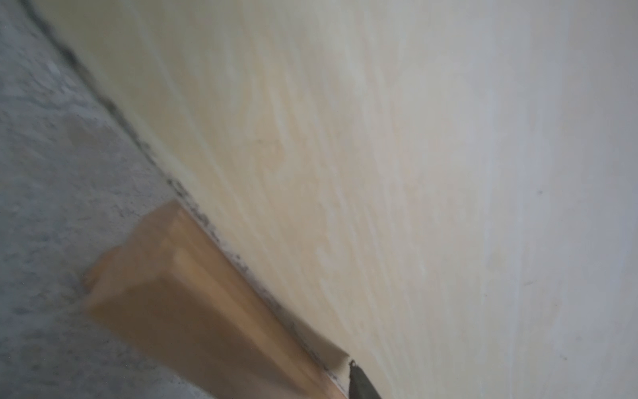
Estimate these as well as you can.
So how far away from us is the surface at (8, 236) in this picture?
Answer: 0.060 metres
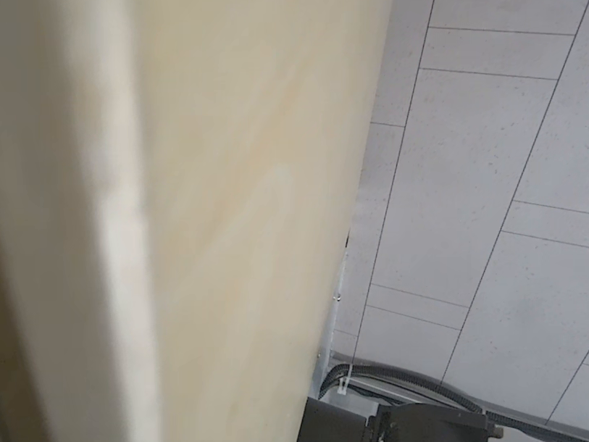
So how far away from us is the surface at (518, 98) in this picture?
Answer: 0.539 metres
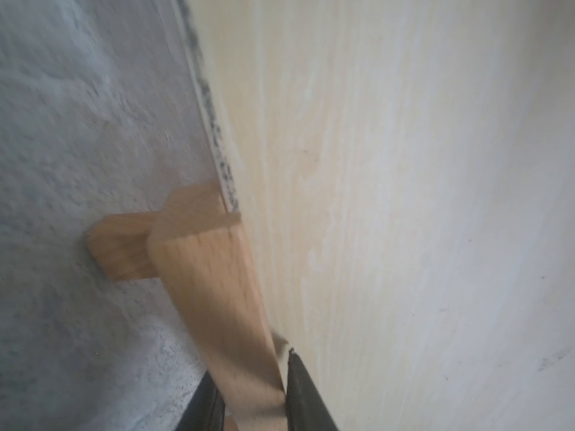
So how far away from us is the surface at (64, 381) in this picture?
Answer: 0.058 metres
